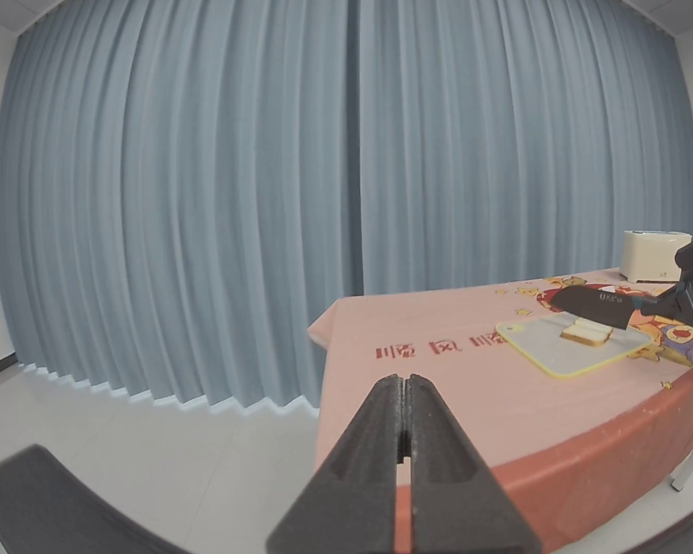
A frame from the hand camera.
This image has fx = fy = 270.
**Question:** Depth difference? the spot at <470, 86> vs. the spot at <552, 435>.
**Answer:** The front-to-back separation from the spot at <552, 435> back to the spot at <470, 86> is 81.8 cm.

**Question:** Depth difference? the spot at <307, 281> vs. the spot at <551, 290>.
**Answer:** The front-to-back separation from the spot at <551, 290> back to the spot at <307, 281> is 60.9 cm.

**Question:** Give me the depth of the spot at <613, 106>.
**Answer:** Seen from the camera, the spot at <613, 106> lies at a depth of 96.0 cm.

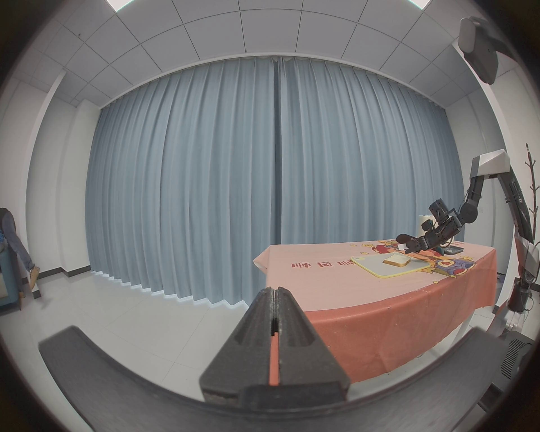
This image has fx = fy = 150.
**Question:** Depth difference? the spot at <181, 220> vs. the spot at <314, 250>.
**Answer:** The front-to-back separation from the spot at <314, 250> back to the spot at <181, 220> is 63.9 cm.

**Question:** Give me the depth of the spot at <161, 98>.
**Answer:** Seen from the camera, the spot at <161, 98> lies at a depth of 124.8 cm.

